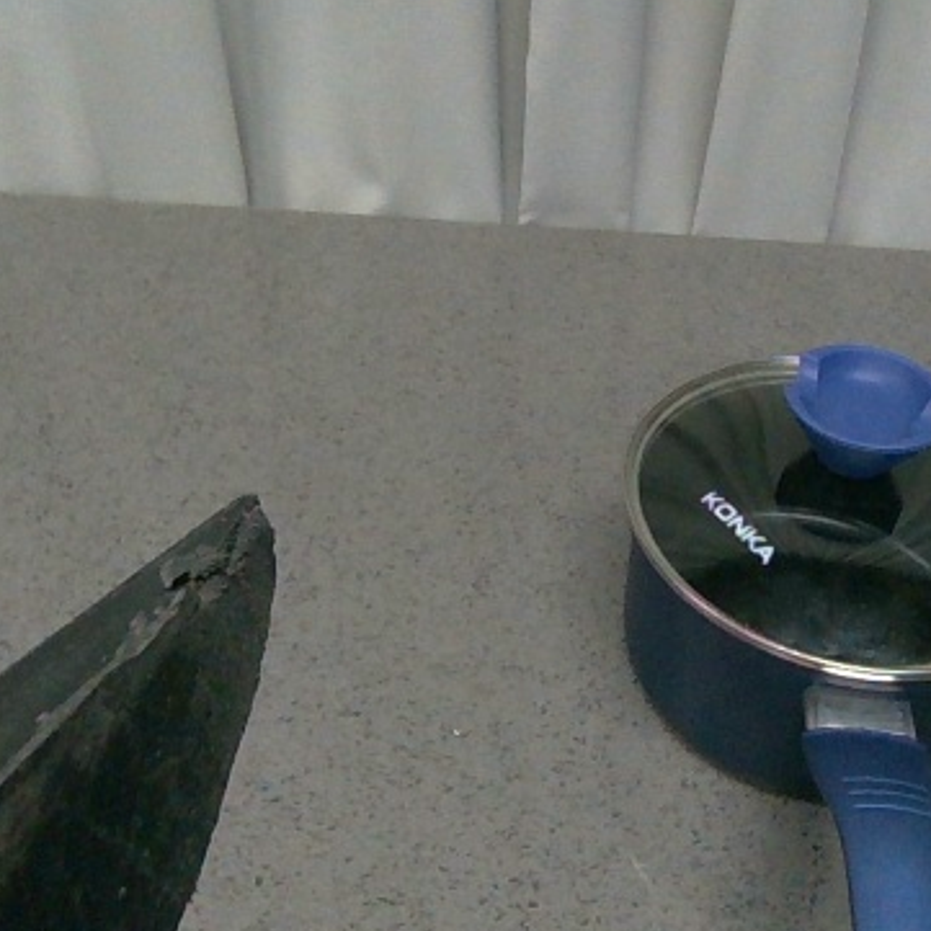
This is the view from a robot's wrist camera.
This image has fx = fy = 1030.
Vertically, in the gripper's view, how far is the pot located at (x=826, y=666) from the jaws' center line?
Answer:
down by 17.9 cm
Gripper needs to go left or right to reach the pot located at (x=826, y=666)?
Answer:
right
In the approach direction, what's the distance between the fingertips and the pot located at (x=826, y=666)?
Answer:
14.9 cm
